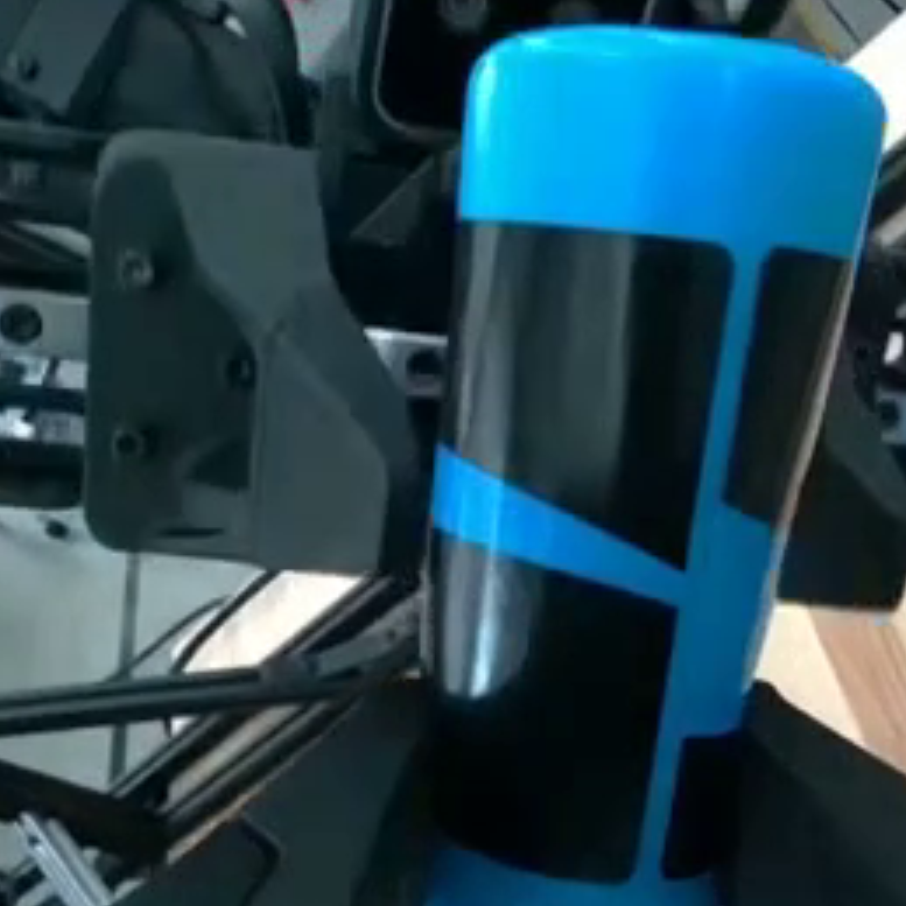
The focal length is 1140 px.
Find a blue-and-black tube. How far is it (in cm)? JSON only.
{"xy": [666, 148], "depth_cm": 8.3}
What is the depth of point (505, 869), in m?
0.098
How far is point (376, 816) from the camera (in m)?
0.075
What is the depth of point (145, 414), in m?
0.160
